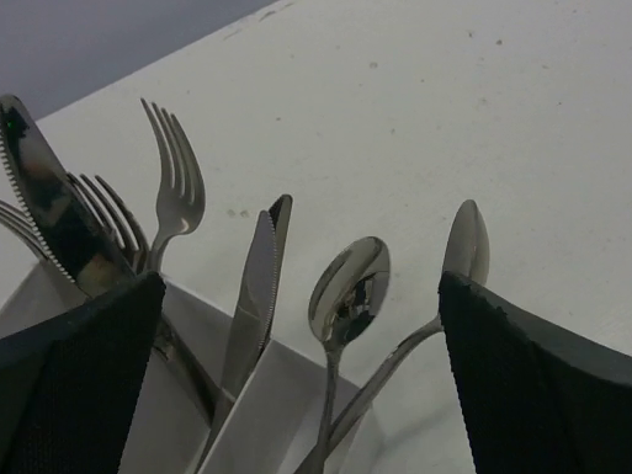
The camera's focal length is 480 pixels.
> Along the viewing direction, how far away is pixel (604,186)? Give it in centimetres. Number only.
31.1
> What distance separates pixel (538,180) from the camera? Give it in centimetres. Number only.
32.5
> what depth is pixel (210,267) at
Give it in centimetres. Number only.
35.1
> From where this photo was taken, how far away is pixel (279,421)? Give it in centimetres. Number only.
23.5
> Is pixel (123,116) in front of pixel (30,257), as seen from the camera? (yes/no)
no
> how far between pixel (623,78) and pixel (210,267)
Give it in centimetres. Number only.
34.0
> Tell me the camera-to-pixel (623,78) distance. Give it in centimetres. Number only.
35.2
